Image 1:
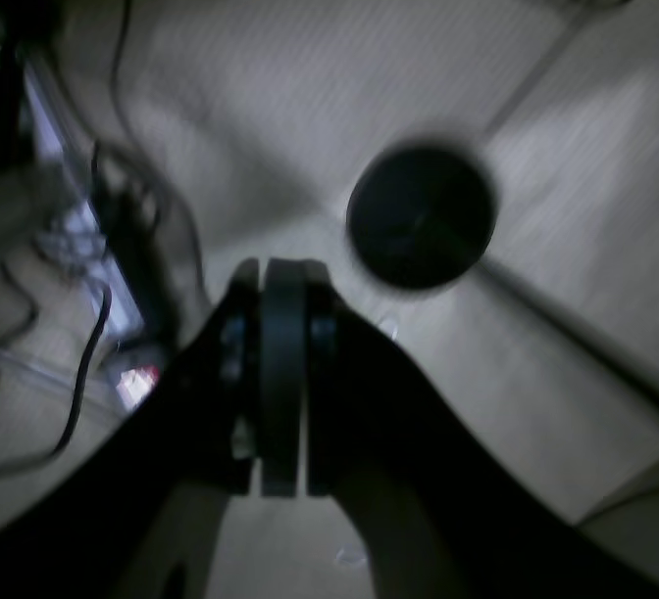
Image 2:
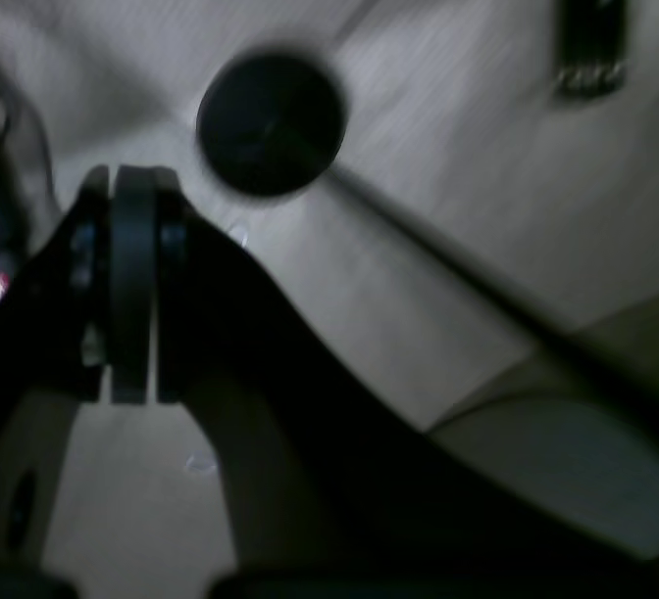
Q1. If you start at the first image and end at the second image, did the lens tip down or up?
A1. Down.

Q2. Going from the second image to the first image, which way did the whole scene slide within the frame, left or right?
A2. Right.

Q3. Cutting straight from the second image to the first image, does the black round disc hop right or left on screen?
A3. Right.

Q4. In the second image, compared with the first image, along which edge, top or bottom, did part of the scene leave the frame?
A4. Top.

